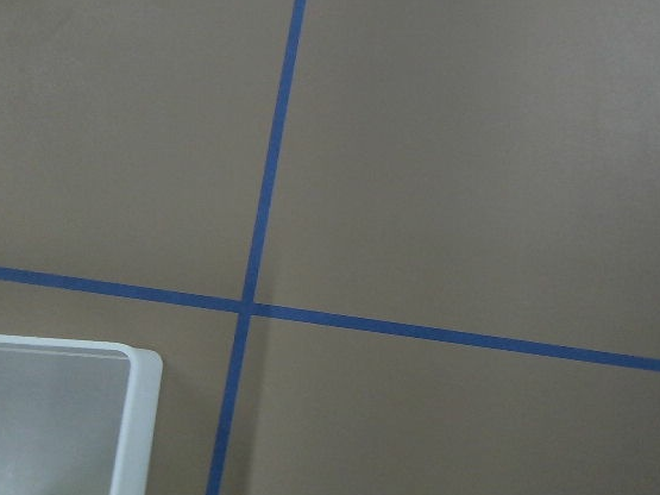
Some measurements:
[request] Estimate depth: point <131, 194>. No need to be exact.
[reply] 0.46 m
[request] Estimate how far point <283, 130> lies from point <353, 283> in the physical scene. No need to be exact.
[reply] 0.14 m
[request] How far away from the viewer does point <283, 130> sit? No need to be exact.
[reply] 0.47 m
[request] Is it more than 0.8 m from the camera to point <353, 283>? (yes/no)
[reply] no
[request] depth from camera for point <170, 230>
No need to be exact.
[reply] 0.45 m
[request] How far apart are point <256, 392> and point <552, 54> in real space, point to point? No need to be exact.
[reply] 0.39 m
[request] camera to point <422, 148> distance pls
No need to be exact.
[reply] 0.47 m
[request] Depth reading at point <552, 54>? No need to be exact.
[reply] 0.49 m
